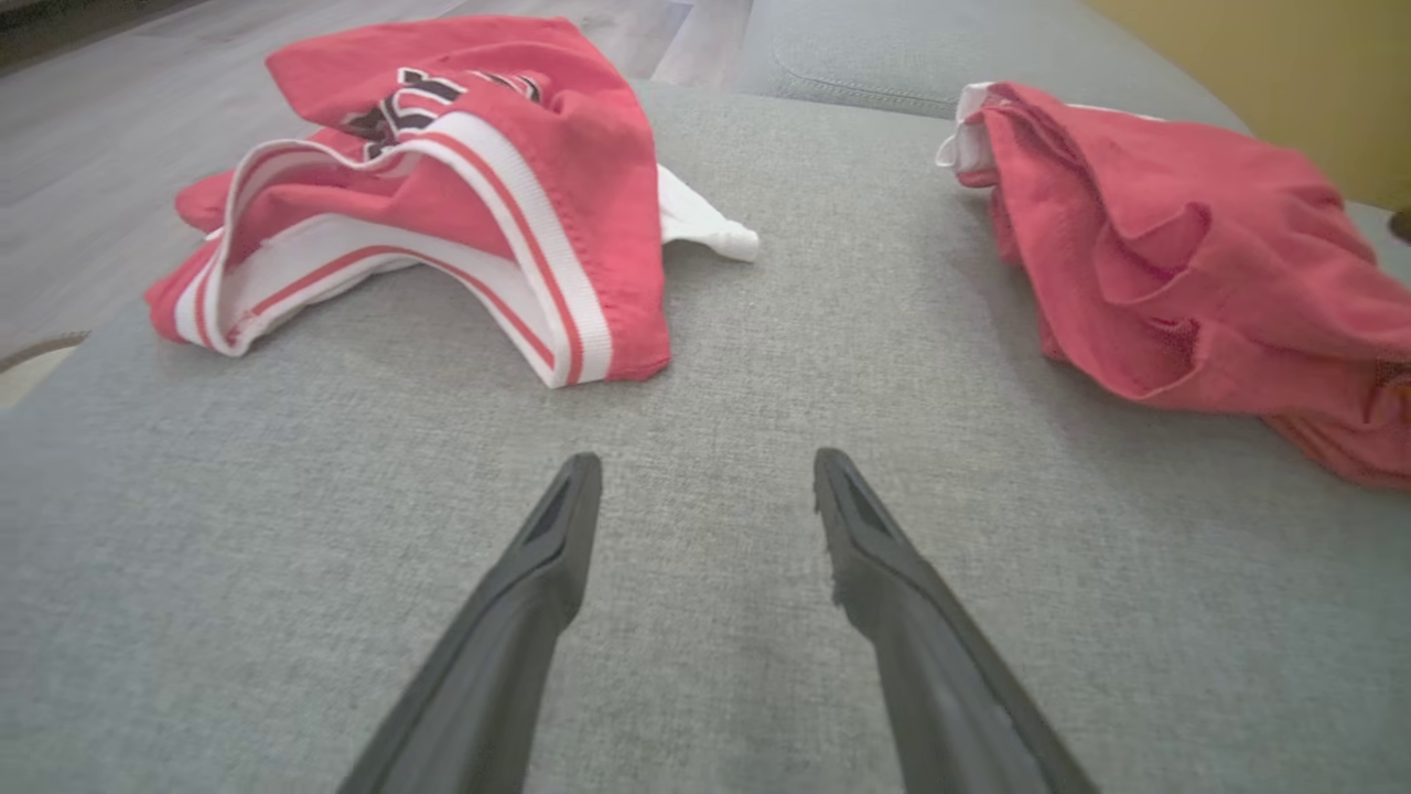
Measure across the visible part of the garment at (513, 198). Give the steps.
Real size: about 16.4 cm
Endpoints: (233, 171), (727, 220)
Size in pixels = sqrt((727 - 233)^2 + (220 - 171)^2) = 496 px
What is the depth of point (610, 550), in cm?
13.6
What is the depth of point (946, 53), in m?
0.521
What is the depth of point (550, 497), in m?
0.092
